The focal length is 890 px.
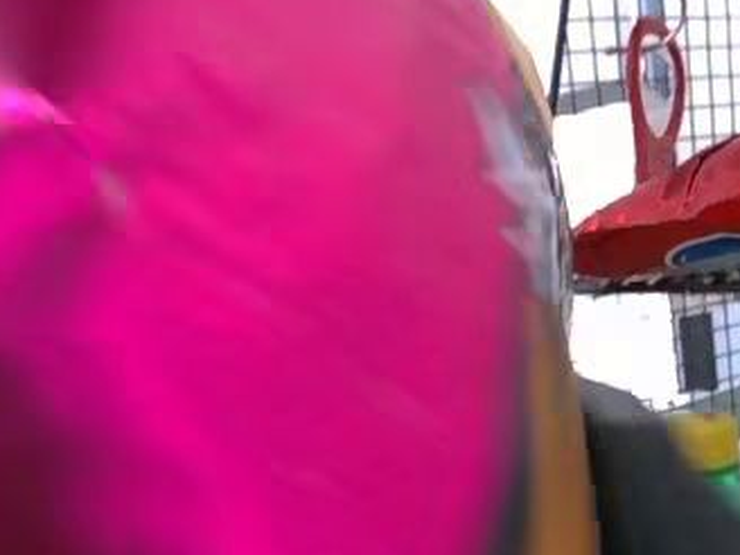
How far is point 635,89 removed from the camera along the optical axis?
366 mm

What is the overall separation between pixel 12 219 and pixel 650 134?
13.57 inches

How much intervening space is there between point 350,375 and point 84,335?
16 millimetres

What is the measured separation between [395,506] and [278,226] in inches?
0.76

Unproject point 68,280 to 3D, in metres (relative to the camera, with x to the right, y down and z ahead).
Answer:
(-0.017, 0.000, 0.053)

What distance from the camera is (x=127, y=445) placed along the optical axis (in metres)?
0.05

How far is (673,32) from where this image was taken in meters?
0.39

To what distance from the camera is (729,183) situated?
24.4 centimetres

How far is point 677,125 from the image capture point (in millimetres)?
387

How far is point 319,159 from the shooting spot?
0.06 metres

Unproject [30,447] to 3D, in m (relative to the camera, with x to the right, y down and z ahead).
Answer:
(-0.020, 0.010, 0.052)

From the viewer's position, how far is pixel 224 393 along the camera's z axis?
0.176 ft

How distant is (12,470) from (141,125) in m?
0.02

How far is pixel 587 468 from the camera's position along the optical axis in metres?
0.07

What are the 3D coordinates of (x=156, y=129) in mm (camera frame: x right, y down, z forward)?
(-13, -9, 55)

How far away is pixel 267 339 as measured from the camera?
0.181ft
